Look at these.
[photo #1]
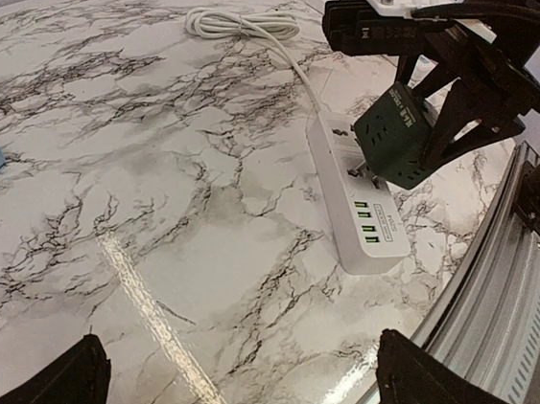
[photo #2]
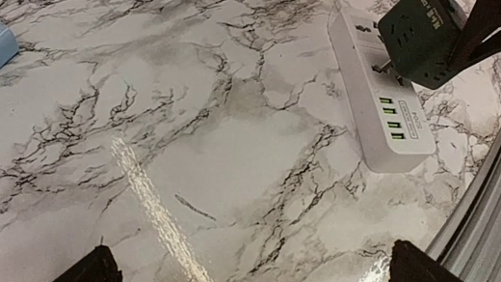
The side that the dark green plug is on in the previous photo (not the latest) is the right.
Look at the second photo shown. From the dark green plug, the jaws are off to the left as seen in the photo.
